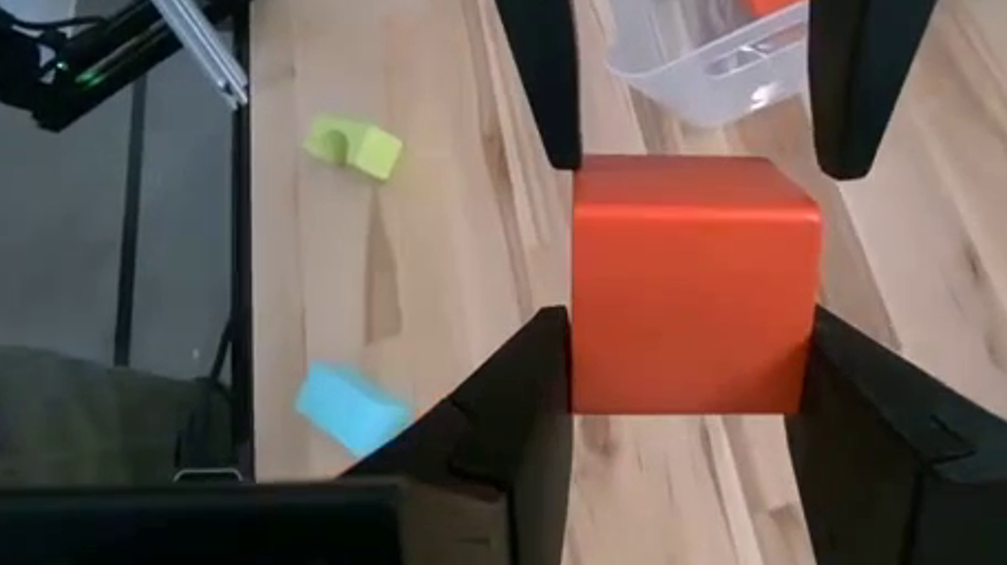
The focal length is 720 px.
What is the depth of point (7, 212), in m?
2.671
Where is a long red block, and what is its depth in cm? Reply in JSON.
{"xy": [696, 228], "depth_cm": 8.5}
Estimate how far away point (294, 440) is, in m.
0.459
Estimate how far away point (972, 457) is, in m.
0.062
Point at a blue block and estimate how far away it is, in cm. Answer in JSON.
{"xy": [350, 407], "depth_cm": 40.7}
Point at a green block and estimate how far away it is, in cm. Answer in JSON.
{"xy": [354, 144], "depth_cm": 47.1}
